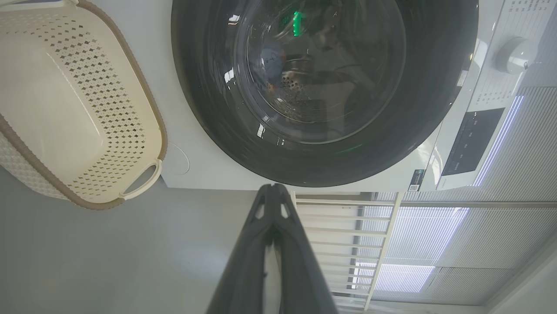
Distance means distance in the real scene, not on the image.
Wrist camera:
distance point (470, 81) to point (196, 141) ... 54.3cm.
camera depth of point (384, 157) ... 39.9cm.
range to point (50, 142) ... 34.9cm.
